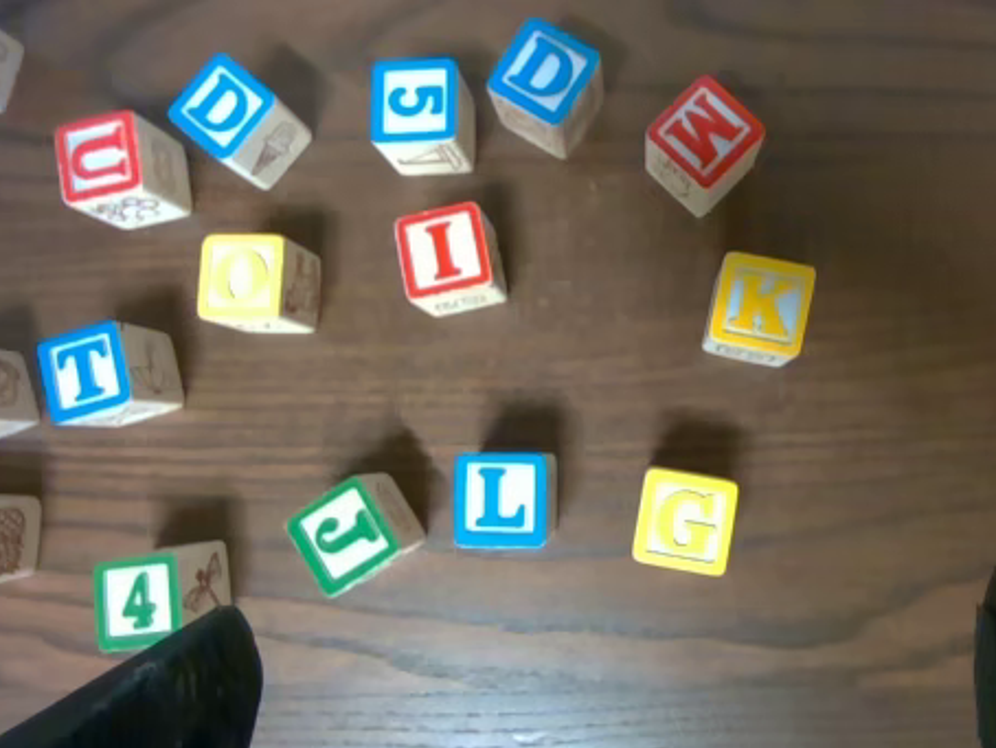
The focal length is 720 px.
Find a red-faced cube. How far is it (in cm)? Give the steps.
Position in the image: (123, 165)
Edges: (114, 113), (131, 230)
Apparent size = √((131 - 114)² + (230 - 113)²) = 118 px
Physical size ≈ 4.3 cm
Distance from the camera = focal length × physical size / apparent size = 720 × 4.3 / 118 = 26.2 cm
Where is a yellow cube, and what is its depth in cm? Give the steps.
Position in the image: (687, 501)
Edges: (677, 570), (693, 474)
Apparent size = √((693 - 677)² + (570 - 474)²) = 97 px
Physical size ≈ 3.1 cm
Distance from the camera = focal length × physical size / apparent size = 720 × 3.1 / 97 = 23.0 cm
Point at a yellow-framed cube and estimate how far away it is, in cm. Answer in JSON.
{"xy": [259, 273], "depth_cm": 24.5}
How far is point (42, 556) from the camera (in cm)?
27.3
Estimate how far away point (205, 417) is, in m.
0.273
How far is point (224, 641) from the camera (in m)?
0.089
